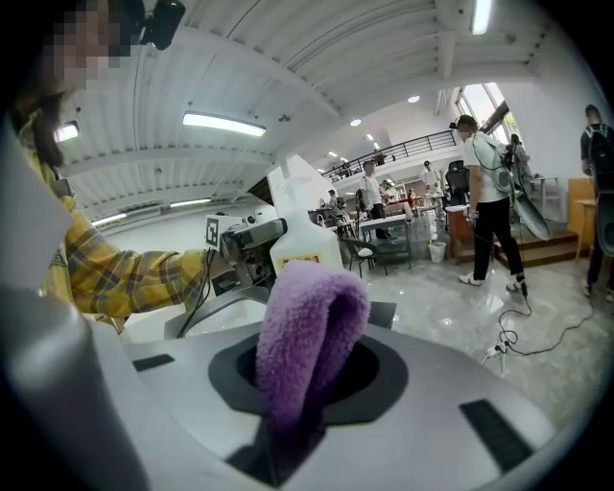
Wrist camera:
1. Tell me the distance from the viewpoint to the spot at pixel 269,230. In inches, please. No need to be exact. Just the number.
8
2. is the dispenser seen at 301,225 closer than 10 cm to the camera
No.
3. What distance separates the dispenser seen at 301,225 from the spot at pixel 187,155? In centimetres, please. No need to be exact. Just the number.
320
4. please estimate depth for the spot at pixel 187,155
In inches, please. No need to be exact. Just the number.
75
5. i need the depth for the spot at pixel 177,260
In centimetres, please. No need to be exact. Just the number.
24
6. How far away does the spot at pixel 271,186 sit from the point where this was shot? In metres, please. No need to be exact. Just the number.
3.97
